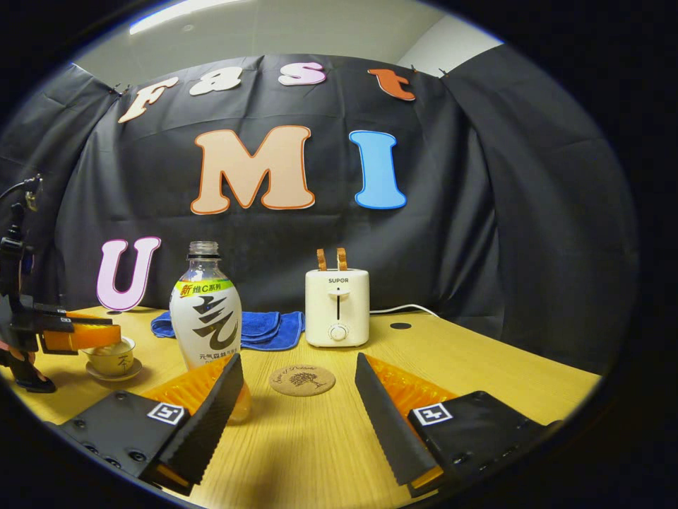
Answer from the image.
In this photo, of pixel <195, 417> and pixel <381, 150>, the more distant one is pixel <381, 150>.
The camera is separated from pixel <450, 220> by 798 mm.
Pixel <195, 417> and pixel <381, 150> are 938 mm apart.
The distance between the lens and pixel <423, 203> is 773 mm.
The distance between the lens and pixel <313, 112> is 735 mm.
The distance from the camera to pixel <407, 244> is 714 mm.
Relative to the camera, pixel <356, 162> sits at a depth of 754 mm.
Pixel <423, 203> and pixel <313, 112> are 583 mm apart.
